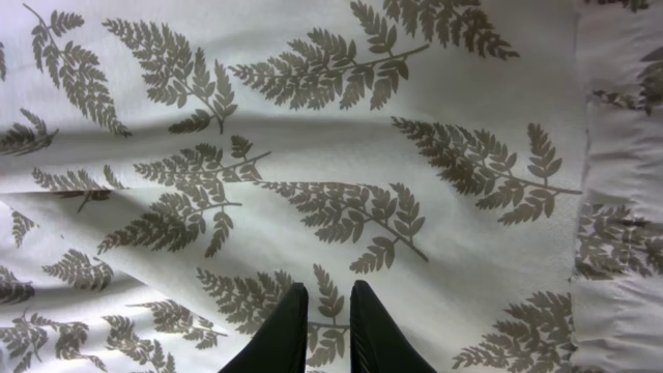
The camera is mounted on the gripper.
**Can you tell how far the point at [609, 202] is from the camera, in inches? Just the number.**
5.0

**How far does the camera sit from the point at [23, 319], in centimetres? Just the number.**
25.3

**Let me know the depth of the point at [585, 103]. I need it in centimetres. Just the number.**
12.5

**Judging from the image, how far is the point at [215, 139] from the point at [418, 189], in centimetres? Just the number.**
10.7

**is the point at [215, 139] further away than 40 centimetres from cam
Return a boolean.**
False

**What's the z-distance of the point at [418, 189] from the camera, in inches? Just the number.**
5.9

